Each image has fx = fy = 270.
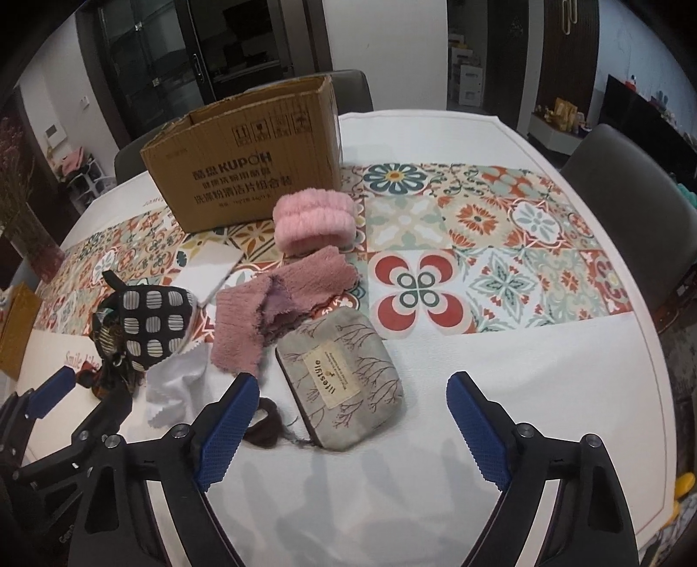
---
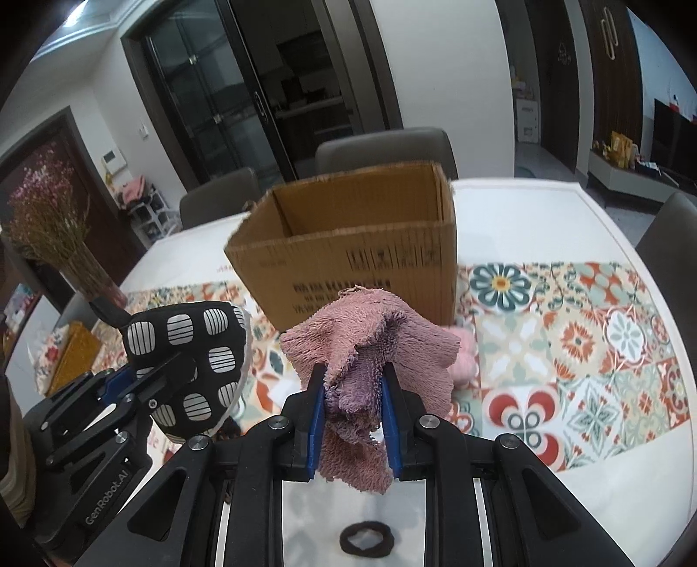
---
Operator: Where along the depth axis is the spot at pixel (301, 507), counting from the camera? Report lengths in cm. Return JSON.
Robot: {"answer_cm": 20.5}
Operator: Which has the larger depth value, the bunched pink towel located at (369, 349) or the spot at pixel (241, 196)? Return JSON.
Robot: {"answer": "spot at pixel (241, 196)"}
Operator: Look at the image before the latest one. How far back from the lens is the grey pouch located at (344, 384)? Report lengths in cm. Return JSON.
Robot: {"answer_cm": 18.7}
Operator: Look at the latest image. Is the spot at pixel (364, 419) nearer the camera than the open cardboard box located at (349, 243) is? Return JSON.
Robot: {"answer": true}
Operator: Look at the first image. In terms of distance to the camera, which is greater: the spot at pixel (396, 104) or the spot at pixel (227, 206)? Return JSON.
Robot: {"answer": "spot at pixel (396, 104)"}
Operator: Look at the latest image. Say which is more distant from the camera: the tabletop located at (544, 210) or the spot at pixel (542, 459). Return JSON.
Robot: {"answer": "tabletop located at (544, 210)"}
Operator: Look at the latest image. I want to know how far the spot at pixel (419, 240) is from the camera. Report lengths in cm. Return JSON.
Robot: {"answer_cm": 20.7}
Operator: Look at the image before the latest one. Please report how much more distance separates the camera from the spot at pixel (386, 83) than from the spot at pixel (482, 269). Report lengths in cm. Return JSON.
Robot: {"answer_cm": 79.3}
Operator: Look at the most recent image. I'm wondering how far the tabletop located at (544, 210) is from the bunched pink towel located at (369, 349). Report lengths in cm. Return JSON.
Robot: {"answer_cm": 51.7}
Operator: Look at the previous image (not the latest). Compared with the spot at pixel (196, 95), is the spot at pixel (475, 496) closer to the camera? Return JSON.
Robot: {"answer": true}
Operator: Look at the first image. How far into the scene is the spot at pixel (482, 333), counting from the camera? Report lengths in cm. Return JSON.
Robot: {"answer_cm": 21.1}
